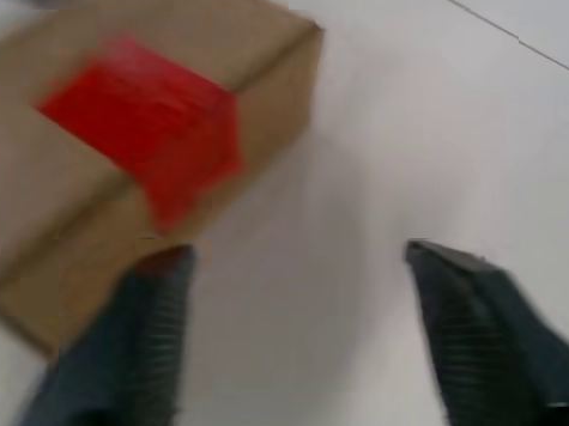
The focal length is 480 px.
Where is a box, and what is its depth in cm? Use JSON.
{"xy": [31, 214], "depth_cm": 13.4}
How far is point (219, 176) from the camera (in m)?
0.185
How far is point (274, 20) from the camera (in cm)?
18.7
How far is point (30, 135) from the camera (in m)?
0.151
